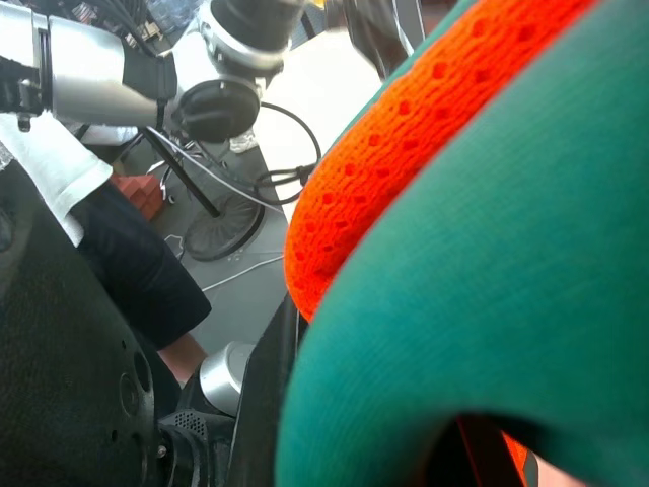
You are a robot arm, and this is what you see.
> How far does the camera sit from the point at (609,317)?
4.6 cm
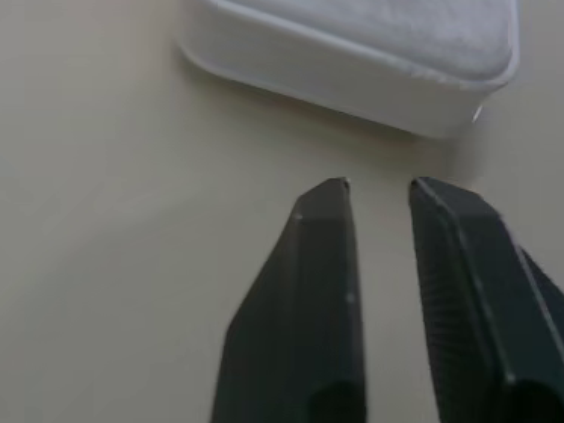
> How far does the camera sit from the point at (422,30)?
13.2 cm
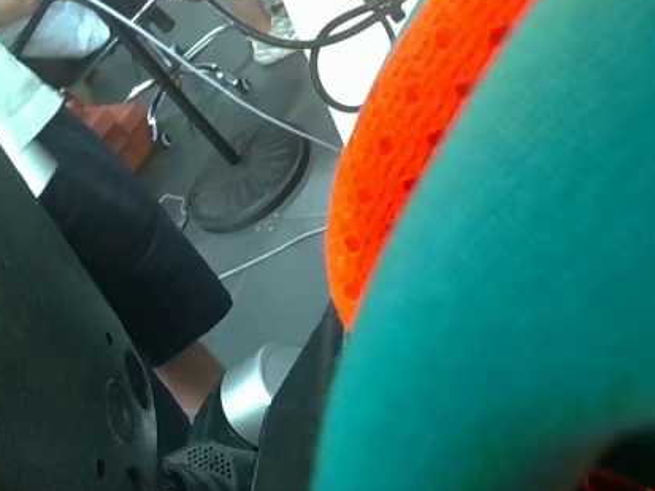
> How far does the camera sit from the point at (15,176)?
22.4 cm
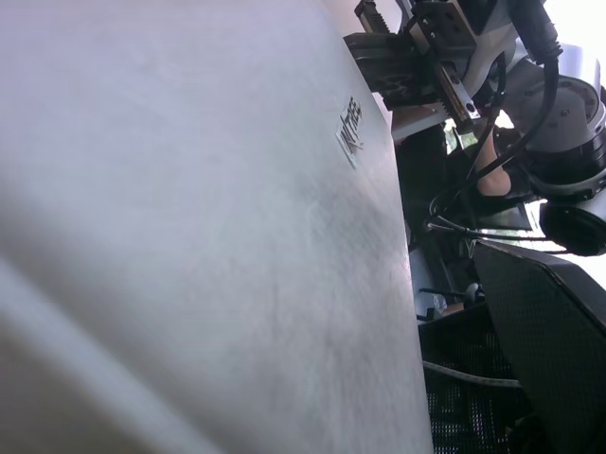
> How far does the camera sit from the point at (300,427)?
6.6 cm
